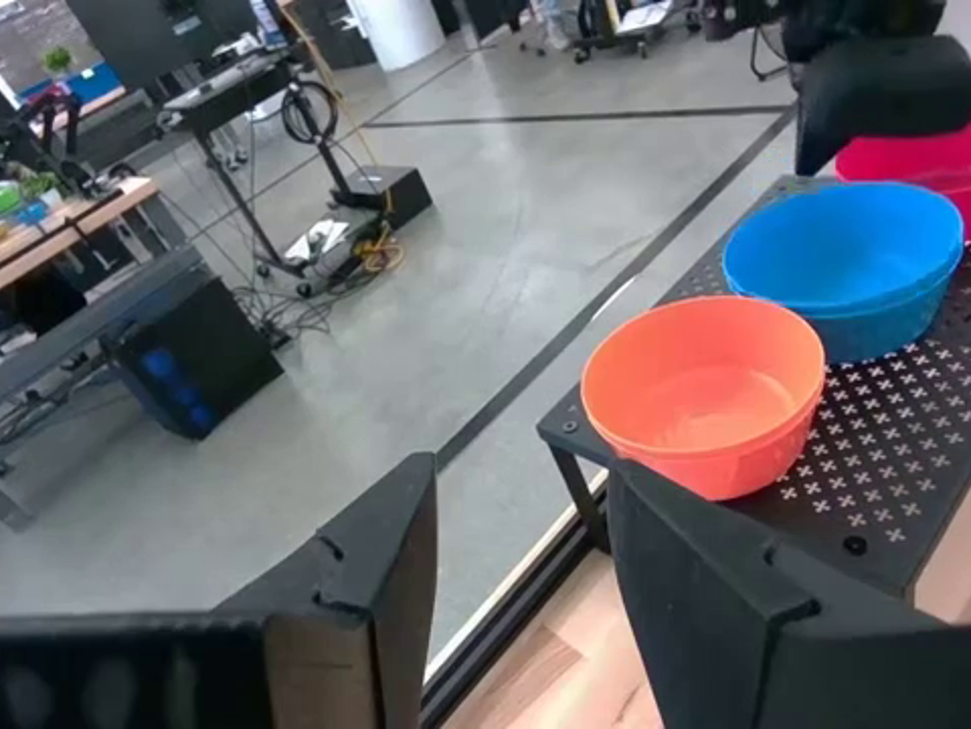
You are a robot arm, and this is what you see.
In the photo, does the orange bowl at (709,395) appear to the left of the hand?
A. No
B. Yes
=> A
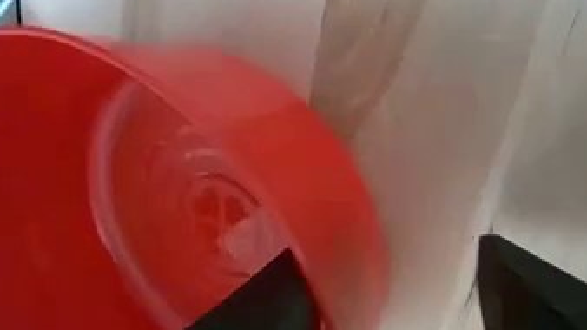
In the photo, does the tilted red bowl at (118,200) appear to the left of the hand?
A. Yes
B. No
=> A
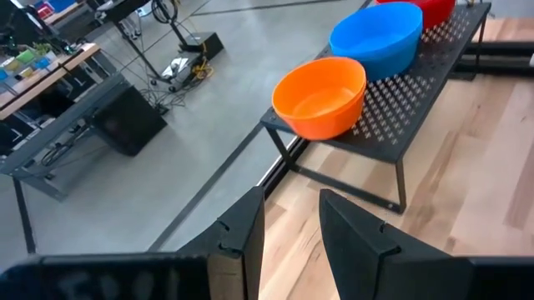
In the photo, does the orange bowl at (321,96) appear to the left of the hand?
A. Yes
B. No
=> B
